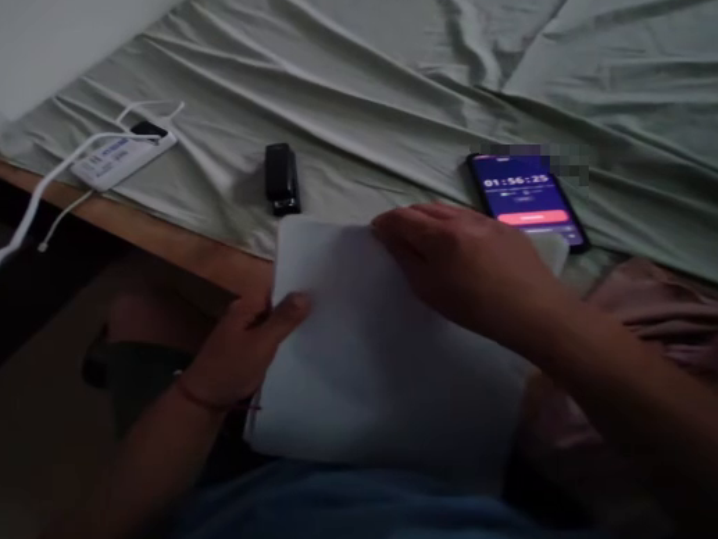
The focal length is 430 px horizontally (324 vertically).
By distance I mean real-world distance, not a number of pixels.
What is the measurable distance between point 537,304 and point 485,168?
0.986 ft

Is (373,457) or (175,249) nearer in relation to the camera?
(373,457)

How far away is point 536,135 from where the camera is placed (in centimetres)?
52.0

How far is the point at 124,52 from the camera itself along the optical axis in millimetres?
687

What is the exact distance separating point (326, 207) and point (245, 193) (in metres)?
0.11

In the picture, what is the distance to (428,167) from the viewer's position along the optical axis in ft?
1.69

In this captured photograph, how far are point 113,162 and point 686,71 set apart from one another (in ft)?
2.41

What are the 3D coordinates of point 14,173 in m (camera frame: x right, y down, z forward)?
(-0.526, -0.187, 0.567)

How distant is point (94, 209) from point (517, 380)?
1.752 ft

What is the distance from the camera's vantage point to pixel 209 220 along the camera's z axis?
19.56 inches

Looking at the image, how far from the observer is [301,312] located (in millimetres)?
335

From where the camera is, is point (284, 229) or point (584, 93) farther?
point (584, 93)

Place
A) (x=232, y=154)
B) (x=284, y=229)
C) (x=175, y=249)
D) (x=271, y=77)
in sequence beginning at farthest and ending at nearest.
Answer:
(x=271, y=77)
(x=232, y=154)
(x=175, y=249)
(x=284, y=229)

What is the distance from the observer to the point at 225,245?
481 millimetres

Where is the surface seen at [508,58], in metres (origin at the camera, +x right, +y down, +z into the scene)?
(0.205, -0.377, 0.587)

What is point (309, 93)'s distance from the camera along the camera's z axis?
1.904ft

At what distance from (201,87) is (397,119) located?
32.0 cm

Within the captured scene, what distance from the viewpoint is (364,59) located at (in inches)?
23.79

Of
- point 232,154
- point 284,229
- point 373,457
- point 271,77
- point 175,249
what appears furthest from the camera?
point 271,77

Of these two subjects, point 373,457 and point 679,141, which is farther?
point 679,141

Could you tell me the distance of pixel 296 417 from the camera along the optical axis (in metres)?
0.41

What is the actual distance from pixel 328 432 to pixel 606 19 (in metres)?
0.76

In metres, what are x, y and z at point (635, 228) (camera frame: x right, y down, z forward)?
(0.259, -0.055, 0.467)
